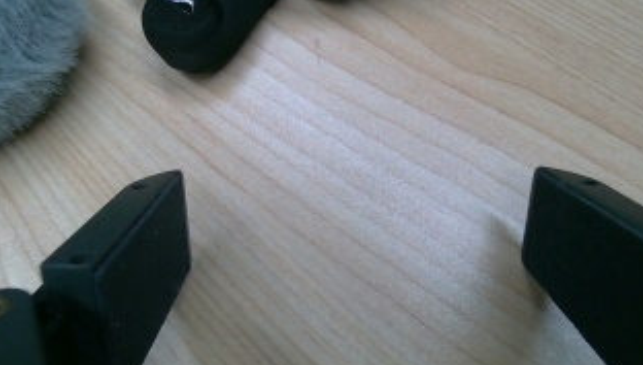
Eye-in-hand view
Is distance camera to pixel (38,231) smaller than 2.7 inches? Write 1 for yes and 0 for no.

0

i need the depth for pixel (143,108)

4.8 inches

What distance separates pixel (477,229) from the camera?

4.3 inches

Taking pixel (200,293) as the reference, how far behind it is pixel (563,91) in depth?

0.9 inches

Looking at this photo, what's the depth of pixel (198,106)?

4.8 inches

Estimate the camera's range to pixel (398,209).

4.3 inches

